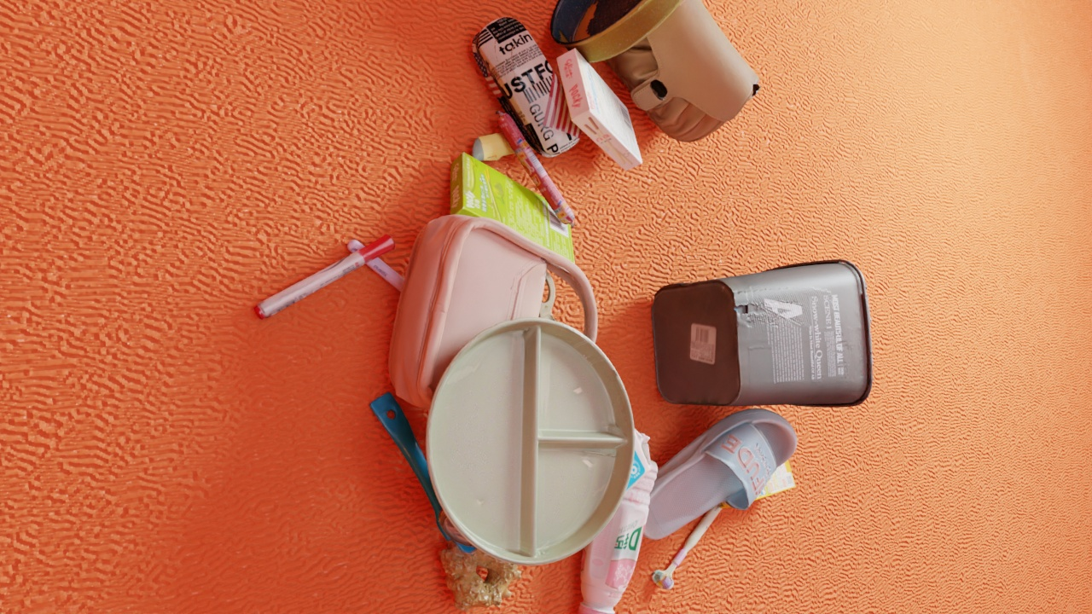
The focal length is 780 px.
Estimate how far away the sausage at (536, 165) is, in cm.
88.1
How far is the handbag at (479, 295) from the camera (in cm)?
80.7
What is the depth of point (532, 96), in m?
0.854
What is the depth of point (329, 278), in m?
0.728
